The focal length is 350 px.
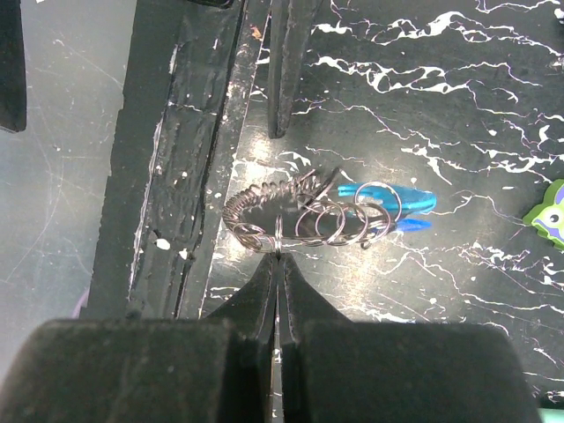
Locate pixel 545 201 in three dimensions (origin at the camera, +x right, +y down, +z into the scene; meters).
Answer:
(0.268, -0.014, 0.348)

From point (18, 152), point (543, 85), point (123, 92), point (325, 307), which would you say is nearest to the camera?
point (325, 307)

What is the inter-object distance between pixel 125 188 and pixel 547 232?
0.466 meters

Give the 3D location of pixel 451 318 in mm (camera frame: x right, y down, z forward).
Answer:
(189, 116, 384)

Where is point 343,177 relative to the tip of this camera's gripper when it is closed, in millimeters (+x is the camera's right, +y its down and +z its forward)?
(68, -61, 231)

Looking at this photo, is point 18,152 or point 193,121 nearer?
point 193,121

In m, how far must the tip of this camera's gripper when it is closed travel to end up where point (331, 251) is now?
0.252

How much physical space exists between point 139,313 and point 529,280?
459mm

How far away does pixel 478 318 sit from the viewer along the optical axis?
380 mm

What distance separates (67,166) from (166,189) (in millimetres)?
133

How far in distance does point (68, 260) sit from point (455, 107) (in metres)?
0.497

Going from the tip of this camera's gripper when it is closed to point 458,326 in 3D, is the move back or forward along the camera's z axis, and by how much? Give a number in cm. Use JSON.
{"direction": "back", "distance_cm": 11.6}

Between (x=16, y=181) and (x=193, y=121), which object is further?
(x=16, y=181)

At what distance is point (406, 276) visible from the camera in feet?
1.263

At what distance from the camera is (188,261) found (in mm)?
426

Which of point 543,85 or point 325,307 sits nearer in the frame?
point 325,307

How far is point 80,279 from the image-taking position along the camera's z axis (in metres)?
0.448

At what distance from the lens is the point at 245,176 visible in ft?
1.303

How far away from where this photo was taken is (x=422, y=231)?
1.233ft

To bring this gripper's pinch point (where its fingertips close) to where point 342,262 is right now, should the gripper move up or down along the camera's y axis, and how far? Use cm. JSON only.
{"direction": "down", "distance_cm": 3.4}

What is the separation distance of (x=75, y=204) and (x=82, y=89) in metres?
0.142

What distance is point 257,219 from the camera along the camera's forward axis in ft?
0.540

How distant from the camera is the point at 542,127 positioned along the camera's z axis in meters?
0.345

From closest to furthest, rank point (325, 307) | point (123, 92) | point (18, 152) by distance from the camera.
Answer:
point (325, 307) → point (123, 92) → point (18, 152)

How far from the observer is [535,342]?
0.374m

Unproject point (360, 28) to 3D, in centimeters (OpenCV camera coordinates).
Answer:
(8.2, -19.4, 35.7)

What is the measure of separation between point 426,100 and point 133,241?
0.375 meters
